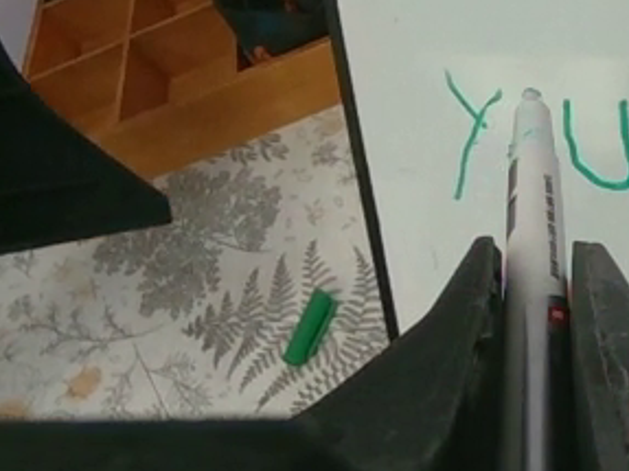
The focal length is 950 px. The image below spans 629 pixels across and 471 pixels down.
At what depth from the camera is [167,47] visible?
686 millimetres

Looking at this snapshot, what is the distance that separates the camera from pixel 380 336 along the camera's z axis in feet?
1.64

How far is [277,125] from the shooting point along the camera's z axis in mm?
626

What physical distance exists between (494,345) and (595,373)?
0.02 m

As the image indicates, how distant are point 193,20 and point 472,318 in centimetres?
59.0

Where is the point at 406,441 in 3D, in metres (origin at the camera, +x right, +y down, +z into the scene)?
(0.007, 0.016, 0.075)

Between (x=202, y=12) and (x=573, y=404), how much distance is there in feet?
1.94

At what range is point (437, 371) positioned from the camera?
0.09 metres

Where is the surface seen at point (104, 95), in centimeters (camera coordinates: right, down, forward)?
(-14.3, -10.0, 71.4)

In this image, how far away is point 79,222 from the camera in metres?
0.42

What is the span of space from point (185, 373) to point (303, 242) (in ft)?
0.31

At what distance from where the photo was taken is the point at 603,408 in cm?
8.1

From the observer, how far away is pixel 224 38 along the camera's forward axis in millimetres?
683

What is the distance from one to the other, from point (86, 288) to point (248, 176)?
0.391 feet

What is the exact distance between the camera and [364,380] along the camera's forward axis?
0.307 ft

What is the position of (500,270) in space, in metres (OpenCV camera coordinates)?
(0.025, 0.005, 0.128)

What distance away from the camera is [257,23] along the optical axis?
58.6 centimetres
